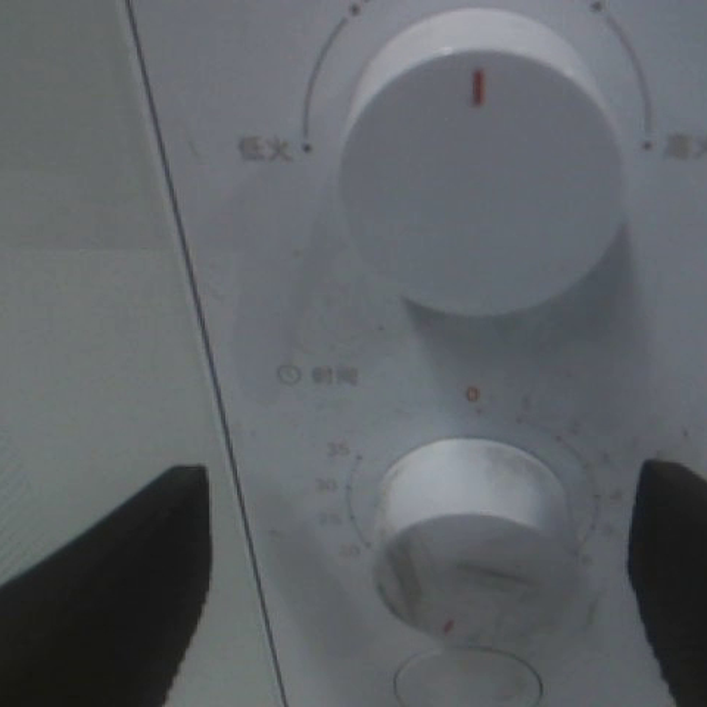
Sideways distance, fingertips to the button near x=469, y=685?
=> Right 1.2 cm.
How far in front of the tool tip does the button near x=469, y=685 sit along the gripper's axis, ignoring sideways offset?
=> Approx. 3.5 cm.
